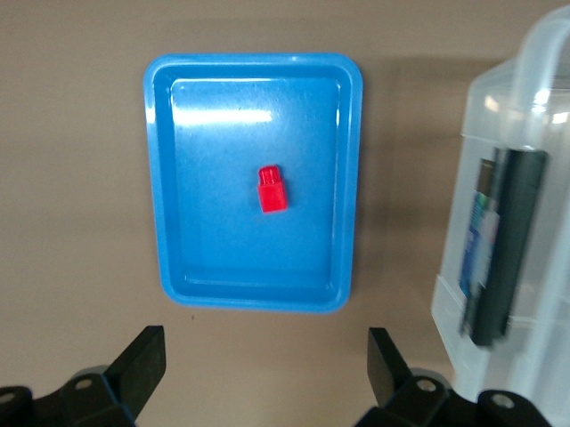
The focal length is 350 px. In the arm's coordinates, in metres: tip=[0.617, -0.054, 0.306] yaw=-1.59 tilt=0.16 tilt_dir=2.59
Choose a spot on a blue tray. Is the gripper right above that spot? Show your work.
Blue tray: pixel (228, 116)
Where the gripper would land: (298, 211)
Offset right in the picture ≈ -0.089 m
Offset up in the picture ≈ 0.127 m
Picture right, in the arm's axes = (cos(yaw), sin(yaw)) = (cos(-1.59), sin(-1.59)) = (-0.019, -1.000)
Picture up, in the arm's axes = (-sin(yaw), cos(yaw)) = (1.000, -0.019)
Move = offset right × picture right + offset up × picture up = -0.089 × (-0.019, -1.000) + 0.127 × (1.000, -0.019) = (0.129, 0.087) m
Goal = tip + move = (0.617, -0.054) + (0.129, 0.087) = (0.746, 0.033) m
Distance to move = √(0.129² + 0.087²) = 0.156 m
Lined up (within 0.02 m)? 0.156 ≥ 0.02, so no
